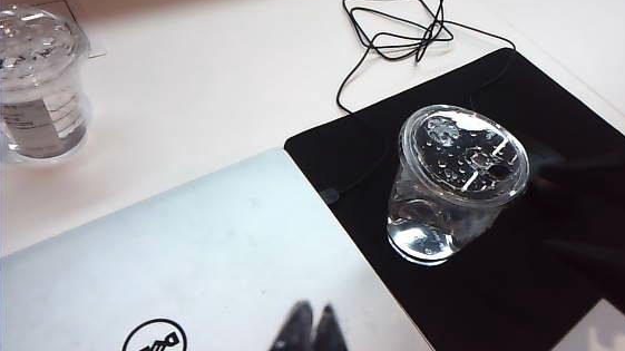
After rotating this photo by 180 degrees, is the cup to the left or right of the laptop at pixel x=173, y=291?
left
Which side edge of the image, right or left, would the laptop reach first if pushed sideways along the shortest route out?
left
If the cup swapped spots with whatever lies at the centre of the frame, would the cup head left or right?
left
